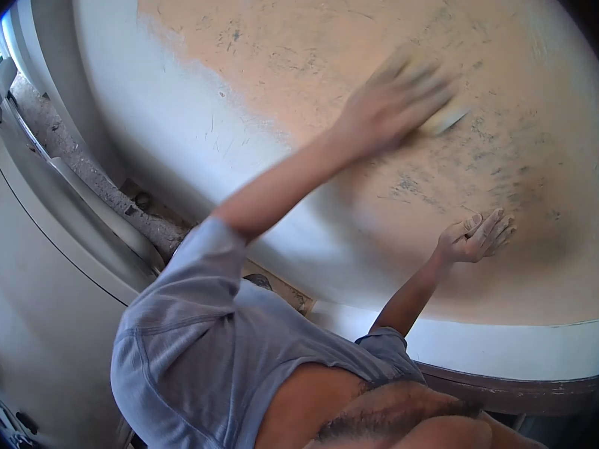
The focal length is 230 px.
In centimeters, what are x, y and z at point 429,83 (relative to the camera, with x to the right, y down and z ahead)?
(13.2, -14.0, 17.0)

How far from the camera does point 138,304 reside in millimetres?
155

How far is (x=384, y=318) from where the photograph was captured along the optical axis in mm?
448

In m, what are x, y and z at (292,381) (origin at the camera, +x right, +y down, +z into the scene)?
(-0.004, 0.136, 0.165)

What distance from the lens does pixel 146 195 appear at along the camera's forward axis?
1512mm

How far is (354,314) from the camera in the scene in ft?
4.231

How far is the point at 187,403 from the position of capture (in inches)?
4.53

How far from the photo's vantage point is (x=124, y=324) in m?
0.135

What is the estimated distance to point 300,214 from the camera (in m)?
0.588

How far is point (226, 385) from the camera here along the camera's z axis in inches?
5.54

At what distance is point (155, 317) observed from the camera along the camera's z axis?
151 millimetres

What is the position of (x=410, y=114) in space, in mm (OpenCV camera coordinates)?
(113, -111, 193)
